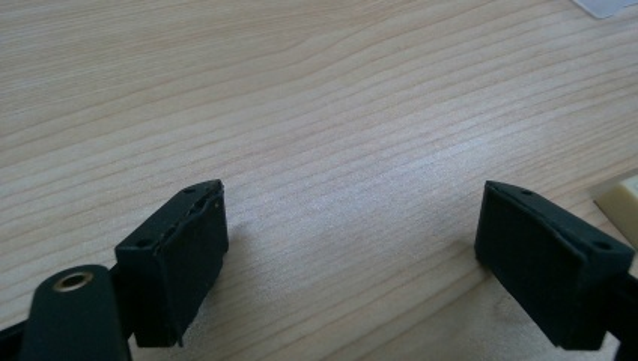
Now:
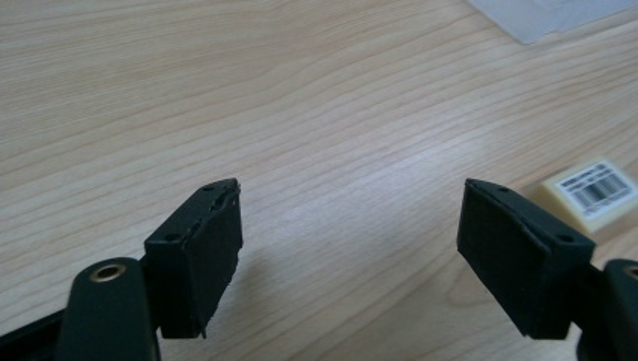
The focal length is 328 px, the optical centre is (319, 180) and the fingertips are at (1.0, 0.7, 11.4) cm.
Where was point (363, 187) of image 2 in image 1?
[401, 176]
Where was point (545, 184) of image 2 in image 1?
[624, 184]
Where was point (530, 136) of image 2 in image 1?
[602, 126]
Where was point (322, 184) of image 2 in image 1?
[355, 171]
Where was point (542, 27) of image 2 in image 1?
[619, 1]
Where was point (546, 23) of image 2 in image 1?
out of view
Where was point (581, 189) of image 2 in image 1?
out of view
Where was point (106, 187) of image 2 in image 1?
[121, 162]
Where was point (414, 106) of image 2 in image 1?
[463, 87]
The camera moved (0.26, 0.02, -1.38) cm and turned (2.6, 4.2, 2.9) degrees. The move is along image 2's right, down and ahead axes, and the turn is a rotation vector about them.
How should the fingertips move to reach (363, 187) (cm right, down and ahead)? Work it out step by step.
Same point in image 1: (401, 176)
Lens distortion: small
With the camera's turn undone = (401, 176) rotated by (-2.6, -4.2, -2.9) degrees = (376, 187)
Disparity in x = 376 - 363 = 13 px
Pixels from centre = 376 - 319 = 57 px
Depth = (focal length · move right - pixels from centre · move ahead) / disparity = (328 · 0.26 - 57 · (-1.38)) / 13 = (85.28 - (-78.66)) / 13 = 163.94 / 13 = 12.6 cm
Right of the camera = (x - centre x) · depth / focal length = (363 - 319) · 12.6 / 328 = 1.7 cm
Down from the camera = (y - centre y) · depth / focal length = (187 - 180) · 12.6 / 328 = 0.3 cm
From the fingertips = (right, down, depth) - fingertips = (1.7, 0.3, 12.6) - (1.0, 0.7, 11.4) = (0.7, -0.4, 1.2) cm
Is that point where the fingertips would close? maybe
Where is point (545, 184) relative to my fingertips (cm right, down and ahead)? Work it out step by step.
Same point in image 1: (624, 184)
Lens distortion: small
With the camera's turn undone = (624, 184) rotated by (-2.6, -4.2, -2.9) degrees = (582, 184)
Disparity in x = 582 - 545 = 37 px
Pixels from centre = 582 - 319 = 263 px
Depth = (focal length · move right - pixels from centre · move ahead) / disparity = (328 · 0.26 - 263 · (-1.38)) / 37 = (85.28 - (-362.94)) / 37 = 448.22 / 37 = 12.1 cm
Right of the camera = (x - centre x) · depth / focal length = (545 - 319) · 12.1 / 328 = 8.3 cm
Down from the camera = (y - centre y) · depth / focal length = (184 - 180) · 12.1 / 328 = 0.1 cm
From the fingertips = (right, down, depth) - fingertips = (8.3, 0.1, 12.1) - (1.0, 0.7, 11.4) = (7.3, -0.6, 0.7) cm
Is that point where the fingertips would close? no
